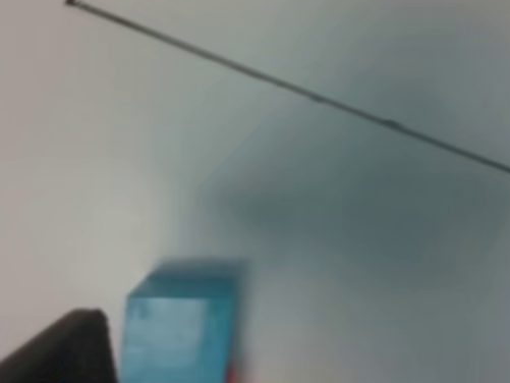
**How do I reposition the tool tip sideways and up or down so it's aimed at the blue cube at (181,335)? Reply in plain English.**
The lateral and vertical move bringing the gripper in line with the blue cube at (181,335) is 5.8 cm to the left and 7.1 cm down.

**Is the gripper going to be short of the blue cube at (181,335) even after moving 5.5 cm in the direction it points? True or false?**
true

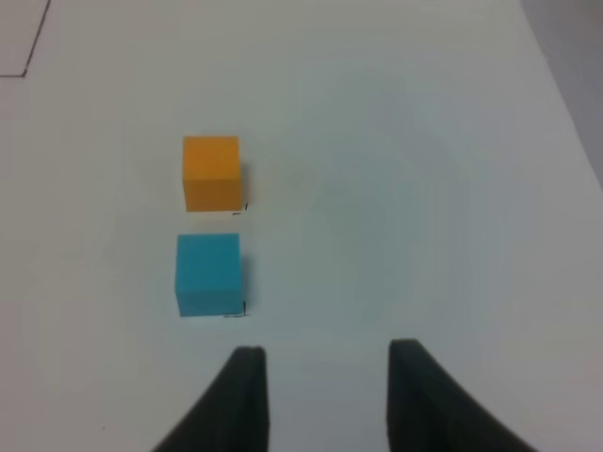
**Is the gripper going to be short of the blue block even after moving 12 cm in the direction it points? True or false?**
true

